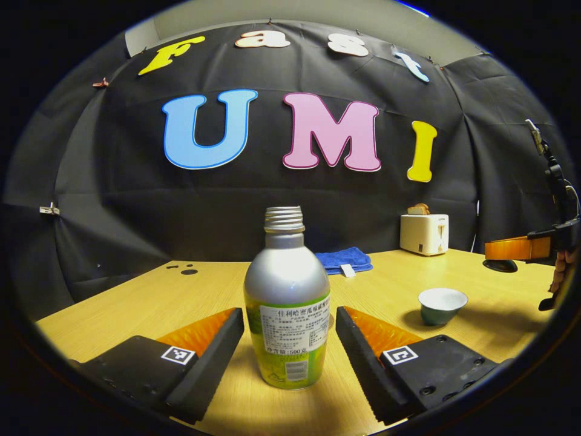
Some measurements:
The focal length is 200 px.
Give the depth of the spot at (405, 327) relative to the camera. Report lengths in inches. 7.8 inches
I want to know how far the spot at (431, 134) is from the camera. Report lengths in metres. 0.640 metres
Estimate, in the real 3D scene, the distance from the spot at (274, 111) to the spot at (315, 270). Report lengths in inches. 23.4 inches
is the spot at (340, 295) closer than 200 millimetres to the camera no
